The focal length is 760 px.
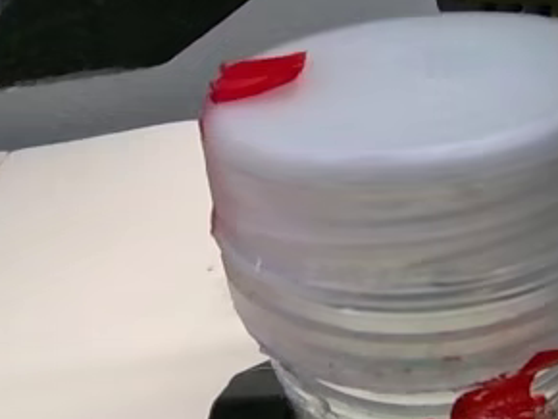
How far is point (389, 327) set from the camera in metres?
0.056

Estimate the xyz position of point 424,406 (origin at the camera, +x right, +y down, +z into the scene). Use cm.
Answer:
(1.2, 1.6, 5.9)

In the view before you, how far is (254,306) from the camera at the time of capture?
63 millimetres

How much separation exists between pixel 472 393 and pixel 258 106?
2.9 cm

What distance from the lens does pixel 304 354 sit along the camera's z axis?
6.1 centimetres

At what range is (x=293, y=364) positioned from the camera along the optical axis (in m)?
0.063

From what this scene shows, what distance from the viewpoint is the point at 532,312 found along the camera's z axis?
0.181 feet

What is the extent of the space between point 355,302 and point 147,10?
0.171ft

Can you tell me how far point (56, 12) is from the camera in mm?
83

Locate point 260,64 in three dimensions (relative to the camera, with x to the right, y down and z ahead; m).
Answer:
(-0.001, -0.013, 0.071)

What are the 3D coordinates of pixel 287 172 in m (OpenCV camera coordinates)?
(0.001, -0.003, 0.056)

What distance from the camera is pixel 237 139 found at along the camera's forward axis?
6.0cm

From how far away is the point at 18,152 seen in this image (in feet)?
2.168

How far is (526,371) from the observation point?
57 mm
